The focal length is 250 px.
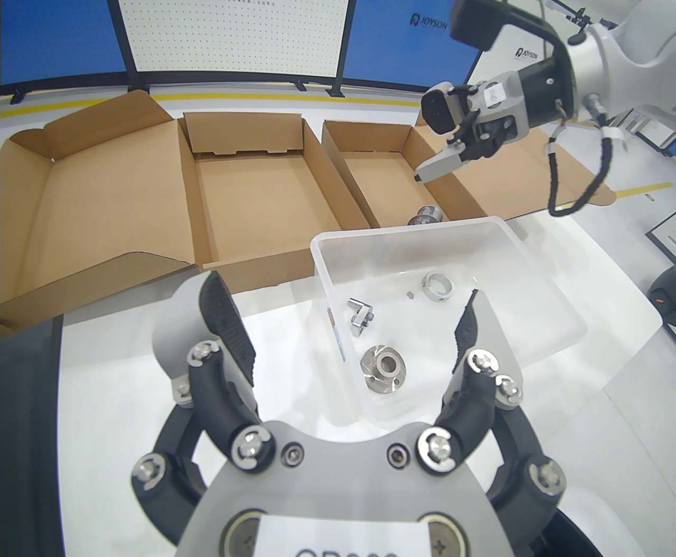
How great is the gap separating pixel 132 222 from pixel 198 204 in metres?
0.096

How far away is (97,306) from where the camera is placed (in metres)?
0.295

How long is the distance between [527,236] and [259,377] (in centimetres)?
58.6

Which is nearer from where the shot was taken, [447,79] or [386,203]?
[386,203]

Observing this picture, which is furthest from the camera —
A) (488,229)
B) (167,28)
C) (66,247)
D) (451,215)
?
(167,28)

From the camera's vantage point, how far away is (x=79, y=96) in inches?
53.92

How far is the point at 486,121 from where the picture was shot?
23.9 centimetres

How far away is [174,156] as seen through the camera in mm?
352

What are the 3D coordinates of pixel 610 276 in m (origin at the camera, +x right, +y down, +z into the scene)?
(0.605, -0.008, 0.512)

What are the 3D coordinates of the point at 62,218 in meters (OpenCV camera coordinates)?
(-0.356, -0.081, 0.304)

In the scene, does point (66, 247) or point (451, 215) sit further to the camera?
point (451, 215)

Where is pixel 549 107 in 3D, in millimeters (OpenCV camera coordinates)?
(193, -157, 210)

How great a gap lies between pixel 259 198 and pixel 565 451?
1.897 ft

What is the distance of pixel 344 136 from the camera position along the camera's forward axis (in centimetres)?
52.8

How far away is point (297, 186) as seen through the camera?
46.2 centimetres

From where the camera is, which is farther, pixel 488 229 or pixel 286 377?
pixel 488 229

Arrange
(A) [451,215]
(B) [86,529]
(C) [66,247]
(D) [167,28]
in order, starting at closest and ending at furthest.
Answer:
(B) [86,529] → (C) [66,247] → (A) [451,215] → (D) [167,28]

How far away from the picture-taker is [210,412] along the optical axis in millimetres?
69

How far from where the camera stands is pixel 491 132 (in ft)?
0.783

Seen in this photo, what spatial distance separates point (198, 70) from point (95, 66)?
0.586 m

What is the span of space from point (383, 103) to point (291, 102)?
0.773 m

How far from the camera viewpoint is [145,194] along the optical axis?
31.7 centimetres

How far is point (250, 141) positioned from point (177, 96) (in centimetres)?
163.7
